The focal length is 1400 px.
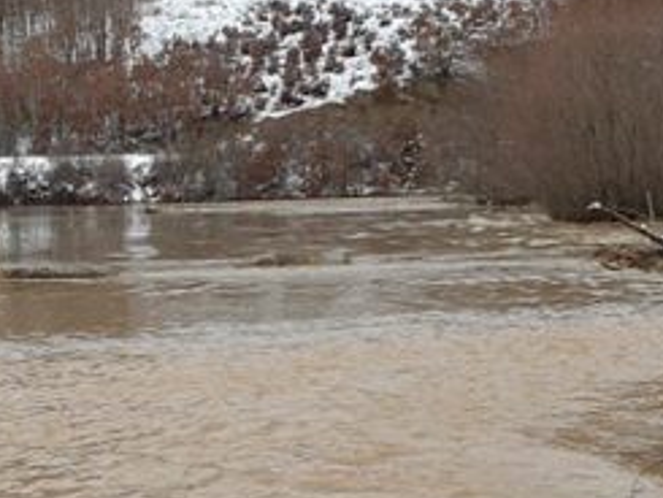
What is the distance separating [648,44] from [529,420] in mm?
36379

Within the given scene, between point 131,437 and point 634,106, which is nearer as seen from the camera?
point 131,437

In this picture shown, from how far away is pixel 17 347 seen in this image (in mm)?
14753

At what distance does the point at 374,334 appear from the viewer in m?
16.0

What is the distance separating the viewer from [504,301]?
65.9 ft

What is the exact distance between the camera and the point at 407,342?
15132 millimetres

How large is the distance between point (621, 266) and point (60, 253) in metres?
15.6

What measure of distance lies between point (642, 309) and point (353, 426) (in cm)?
983

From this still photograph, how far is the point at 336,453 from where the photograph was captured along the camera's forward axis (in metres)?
8.80

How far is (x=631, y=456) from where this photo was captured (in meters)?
9.02

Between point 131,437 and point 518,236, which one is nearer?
point 131,437

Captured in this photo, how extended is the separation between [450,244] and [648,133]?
29.8 feet

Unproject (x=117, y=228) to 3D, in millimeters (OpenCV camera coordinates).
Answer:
(-8074, -790, 52570)

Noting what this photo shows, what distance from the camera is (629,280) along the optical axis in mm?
24040

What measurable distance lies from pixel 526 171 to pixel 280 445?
39.9 metres

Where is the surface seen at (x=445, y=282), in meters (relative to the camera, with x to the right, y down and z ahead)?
(1.82, 0.58, 23.73)

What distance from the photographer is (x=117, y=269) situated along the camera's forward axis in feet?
93.9

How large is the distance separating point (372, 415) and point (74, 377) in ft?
10.9

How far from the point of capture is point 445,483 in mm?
7948

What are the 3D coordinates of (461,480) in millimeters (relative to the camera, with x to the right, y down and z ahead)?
(717, 1307, 8024)
